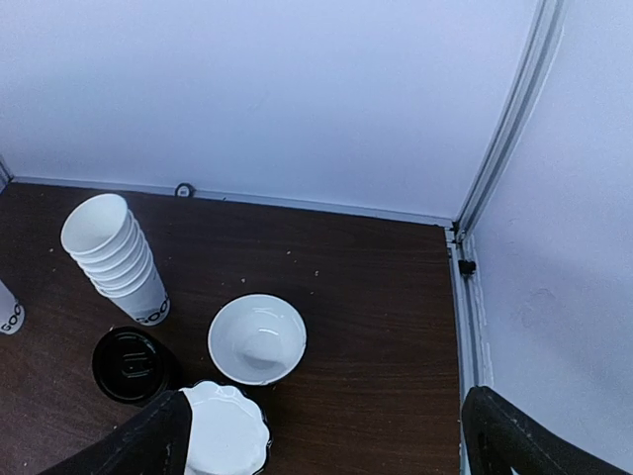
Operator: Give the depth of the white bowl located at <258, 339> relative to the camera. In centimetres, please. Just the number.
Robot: 42.2
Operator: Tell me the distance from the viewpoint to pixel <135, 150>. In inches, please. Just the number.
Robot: 23.0
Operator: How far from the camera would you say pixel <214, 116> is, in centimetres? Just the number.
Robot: 51.4
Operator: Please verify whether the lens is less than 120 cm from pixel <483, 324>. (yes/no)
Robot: yes
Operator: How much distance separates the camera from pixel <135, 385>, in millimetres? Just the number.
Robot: 314
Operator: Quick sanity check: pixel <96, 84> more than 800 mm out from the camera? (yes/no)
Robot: no
